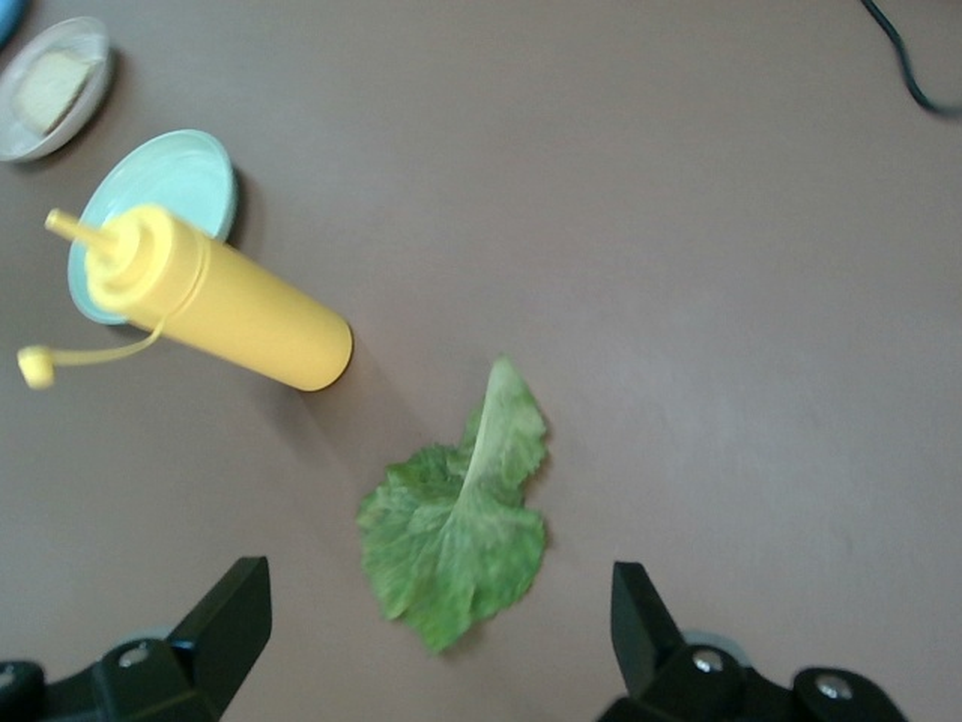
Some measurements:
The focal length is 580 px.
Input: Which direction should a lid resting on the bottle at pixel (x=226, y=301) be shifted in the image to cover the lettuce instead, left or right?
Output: right
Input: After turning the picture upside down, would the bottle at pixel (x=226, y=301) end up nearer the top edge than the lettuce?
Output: no
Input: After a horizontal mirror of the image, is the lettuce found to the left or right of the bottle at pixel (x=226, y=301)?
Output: left
